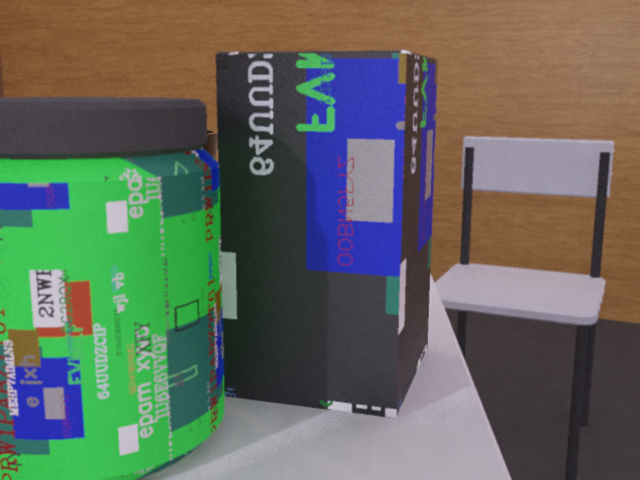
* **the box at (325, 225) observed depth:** 0.25 m
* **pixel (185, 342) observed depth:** 0.22 m
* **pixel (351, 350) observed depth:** 0.26 m
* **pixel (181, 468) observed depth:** 0.22 m
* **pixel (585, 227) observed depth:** 3.22 m
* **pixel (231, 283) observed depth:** 0.26 m
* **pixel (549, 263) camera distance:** 3.31 m
